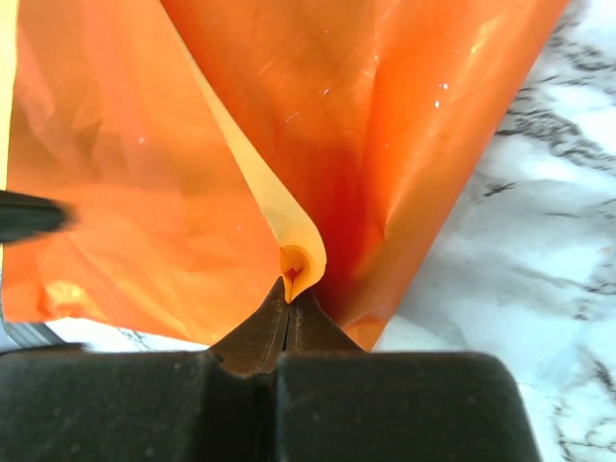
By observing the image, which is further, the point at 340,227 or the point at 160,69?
the point at 160,69

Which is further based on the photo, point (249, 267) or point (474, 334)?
point (249, 267)

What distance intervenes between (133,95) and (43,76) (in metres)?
0.064

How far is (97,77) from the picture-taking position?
0.613 ft

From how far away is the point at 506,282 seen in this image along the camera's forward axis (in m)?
0.118

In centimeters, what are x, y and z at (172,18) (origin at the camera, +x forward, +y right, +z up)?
(14.7, -5.1, 8.1)

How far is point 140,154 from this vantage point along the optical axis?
0.627ft

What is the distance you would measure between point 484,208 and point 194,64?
118 millimetres

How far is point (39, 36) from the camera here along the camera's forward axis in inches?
7.52

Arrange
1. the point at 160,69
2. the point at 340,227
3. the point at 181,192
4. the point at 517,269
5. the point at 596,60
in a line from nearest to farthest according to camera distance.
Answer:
the point at 596,60 < the point at 517,269 < the point at 340,227 < the point at 160,69 < the point at 181,192

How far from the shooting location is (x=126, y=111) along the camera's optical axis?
185 mm

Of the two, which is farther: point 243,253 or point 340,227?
point 243,253

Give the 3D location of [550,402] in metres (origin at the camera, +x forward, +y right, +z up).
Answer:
(0.125, 0.079, -0.056)

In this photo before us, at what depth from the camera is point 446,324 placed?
0.136 meters

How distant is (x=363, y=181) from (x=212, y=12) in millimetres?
80

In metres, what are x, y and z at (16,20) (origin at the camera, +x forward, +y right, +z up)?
(0.190, -0.143, 0.103)

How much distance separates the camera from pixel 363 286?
0.135 meters

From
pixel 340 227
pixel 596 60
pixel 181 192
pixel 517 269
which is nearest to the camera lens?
pixel 596 60

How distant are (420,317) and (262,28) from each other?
11.4cm

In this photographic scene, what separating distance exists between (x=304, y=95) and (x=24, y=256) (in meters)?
0.229

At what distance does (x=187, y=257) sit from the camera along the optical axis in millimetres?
202

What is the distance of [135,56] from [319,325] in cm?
14.6

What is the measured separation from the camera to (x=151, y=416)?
31 millimetres
